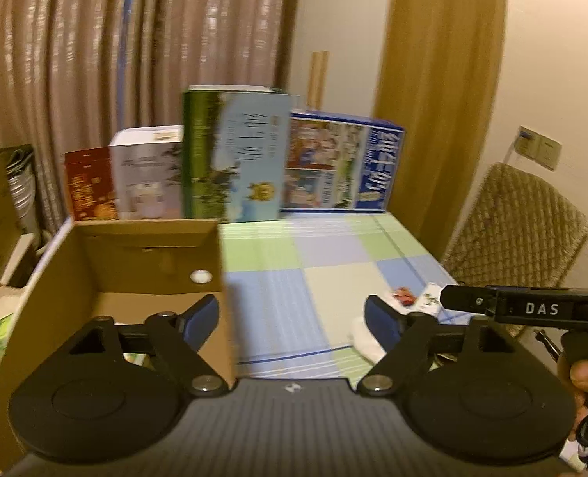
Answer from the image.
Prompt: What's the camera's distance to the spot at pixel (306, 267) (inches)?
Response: 20.3 inches

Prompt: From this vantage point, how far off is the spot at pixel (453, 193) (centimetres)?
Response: 94.0 centimetres

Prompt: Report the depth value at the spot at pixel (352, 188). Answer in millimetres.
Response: 674 millimetres

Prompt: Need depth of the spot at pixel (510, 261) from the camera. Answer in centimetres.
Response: 72.6 centimetres

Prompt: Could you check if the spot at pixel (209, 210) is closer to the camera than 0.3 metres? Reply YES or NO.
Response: NO

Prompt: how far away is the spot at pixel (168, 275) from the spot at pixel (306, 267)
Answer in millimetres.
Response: 238 millimetres

